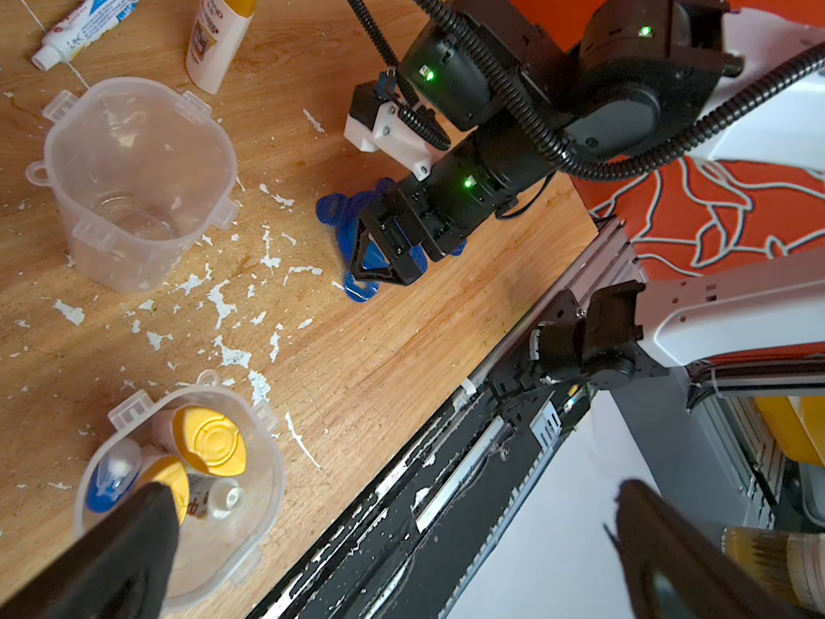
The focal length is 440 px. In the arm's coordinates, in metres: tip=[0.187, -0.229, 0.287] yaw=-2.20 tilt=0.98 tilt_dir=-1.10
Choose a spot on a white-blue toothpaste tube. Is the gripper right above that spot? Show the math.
White-blue toothpaste tube: pixel (105, 9)
Spot straight below the gripper: (220, 464)
Offset right in the image: about -0.101 m
Offset up in the image: about 0.298 m
Image right, in the arm's axes = (cos(yaw), sin(yaw)) = (cos(-2.20), sin(-2.20)) = (-0.589, -0.808)
Image up, in the arm's axes = (-sin(yaw), cos(yaw)) = (0.808, -0.589)
Move = offset right * image right + offset up * image up = -0.101 * (-0.589, -0.808) + 0.298 * (0.808, -0.589) = (0.300, -0.094) m
New position = tip + move = (0.187, -0.229) + (0.300, -0.094) = (0.487, -0.323) m
Length of the move = sqrt(0.300^2 + (-0.094)^2) = 0.314 m
Lined up (within 0.02 m)? 0.314 >= 0.02, so no
